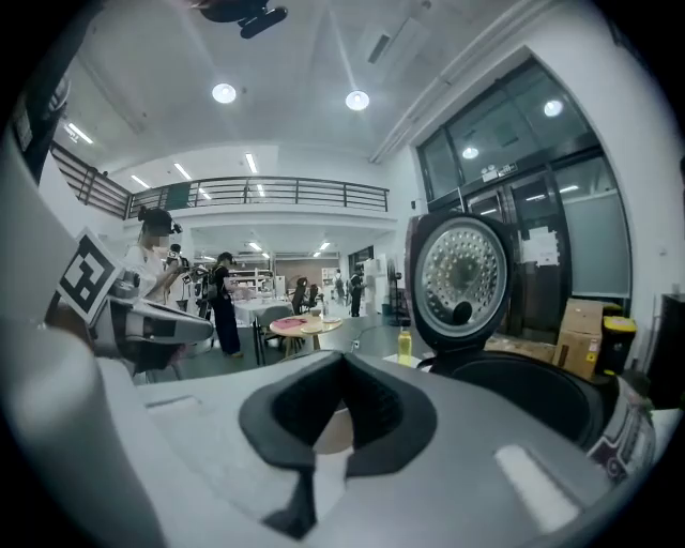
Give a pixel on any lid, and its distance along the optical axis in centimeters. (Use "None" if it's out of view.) (459, 279), 27.4cm
